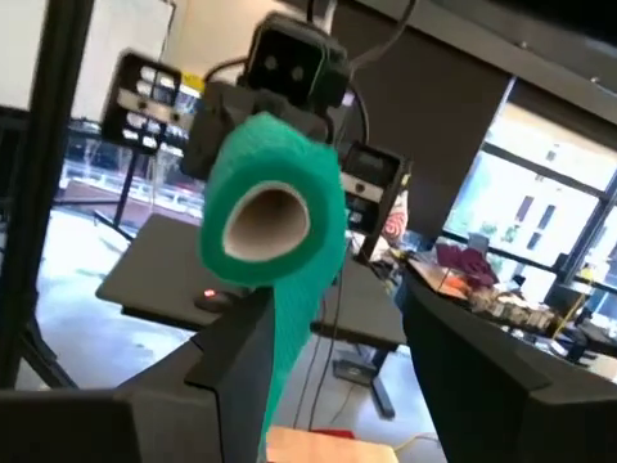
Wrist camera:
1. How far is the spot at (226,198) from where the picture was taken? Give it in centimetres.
about 10.0 cm
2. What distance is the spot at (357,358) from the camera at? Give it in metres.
about 2.773 m
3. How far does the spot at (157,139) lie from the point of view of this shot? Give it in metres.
about 0.256 m
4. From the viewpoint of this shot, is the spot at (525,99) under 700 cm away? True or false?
true
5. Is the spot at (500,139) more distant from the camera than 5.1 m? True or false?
false
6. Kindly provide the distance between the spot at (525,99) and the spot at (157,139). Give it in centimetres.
about 384.0 cm
